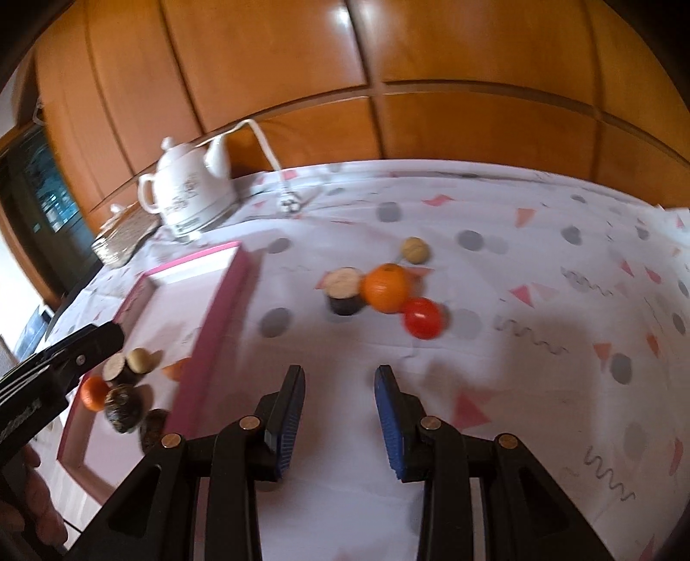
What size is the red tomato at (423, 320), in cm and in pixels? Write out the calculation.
Physical span ~ 2.9 cm
Opposite edges: (423, 297), (423, 339)
Span in pixels = 339 - 297 = 42 px
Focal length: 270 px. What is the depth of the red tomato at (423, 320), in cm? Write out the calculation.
Depth = focal length * physical span / span in pixels = 270 * 2.9 / 42 = 18.6 cm
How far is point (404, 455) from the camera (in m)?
0.07
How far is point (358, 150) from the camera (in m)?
0.40
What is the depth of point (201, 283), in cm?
29.5
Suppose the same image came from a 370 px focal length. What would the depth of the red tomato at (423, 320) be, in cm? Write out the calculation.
Depth = focal length * physical span / span in pixels = 370 * 2.9 / 42 = 25.5 cm
